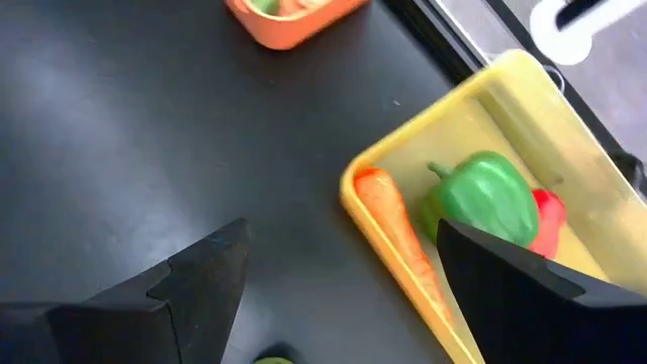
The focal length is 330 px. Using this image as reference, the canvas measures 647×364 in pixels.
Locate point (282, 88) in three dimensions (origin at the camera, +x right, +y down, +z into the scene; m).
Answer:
(-0.033, -0.079, 0.285)

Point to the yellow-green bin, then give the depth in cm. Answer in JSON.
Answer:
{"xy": [505, 76], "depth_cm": 27.2}

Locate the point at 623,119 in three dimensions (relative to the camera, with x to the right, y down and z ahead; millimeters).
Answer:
(1305, -256, 1404)

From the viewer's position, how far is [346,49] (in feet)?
0.989

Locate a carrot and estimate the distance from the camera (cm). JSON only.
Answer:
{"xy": [394, 228], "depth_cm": 24.4}

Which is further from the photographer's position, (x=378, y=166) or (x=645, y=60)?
(x=645, y=60)

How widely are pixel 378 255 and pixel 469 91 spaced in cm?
15.9

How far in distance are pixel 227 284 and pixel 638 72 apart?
206.3 centimetres

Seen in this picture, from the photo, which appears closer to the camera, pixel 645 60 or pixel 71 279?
pixel 71 279

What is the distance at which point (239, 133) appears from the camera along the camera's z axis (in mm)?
271

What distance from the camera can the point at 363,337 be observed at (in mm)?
260

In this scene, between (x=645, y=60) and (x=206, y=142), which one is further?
(x=645, y=60)

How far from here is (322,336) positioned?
10.04 inches

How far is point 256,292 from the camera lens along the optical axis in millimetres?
252

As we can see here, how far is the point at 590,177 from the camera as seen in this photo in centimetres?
26.9

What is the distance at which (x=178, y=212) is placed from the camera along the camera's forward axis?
0.829 feet

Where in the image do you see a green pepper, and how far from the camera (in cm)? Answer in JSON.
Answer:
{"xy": [485, 197], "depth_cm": 22.4}

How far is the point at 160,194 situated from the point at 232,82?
10.9cm

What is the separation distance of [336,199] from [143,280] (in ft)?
0.708

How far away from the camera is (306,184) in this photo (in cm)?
27.4
